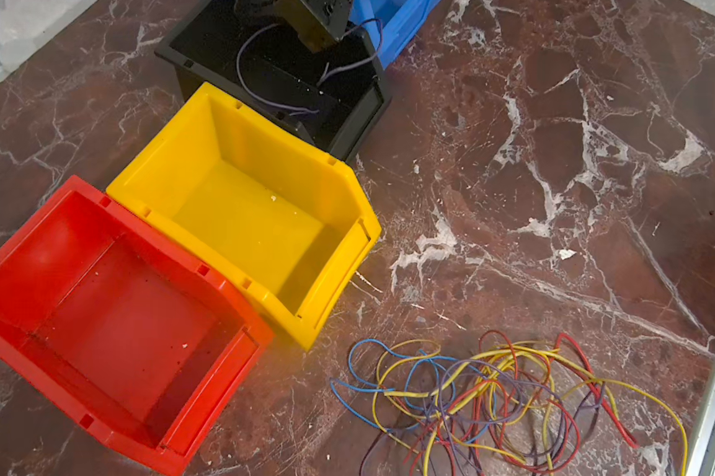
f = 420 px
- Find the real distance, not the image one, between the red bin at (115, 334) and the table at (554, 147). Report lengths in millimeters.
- Approx. 461 mm
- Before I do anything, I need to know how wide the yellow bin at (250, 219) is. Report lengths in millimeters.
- Approx. 118 mm
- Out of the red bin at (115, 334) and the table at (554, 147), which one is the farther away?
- The table
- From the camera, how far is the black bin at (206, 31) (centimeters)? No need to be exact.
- Approx. 38 cm
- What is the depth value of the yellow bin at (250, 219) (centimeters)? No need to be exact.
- Approx. 39 cm
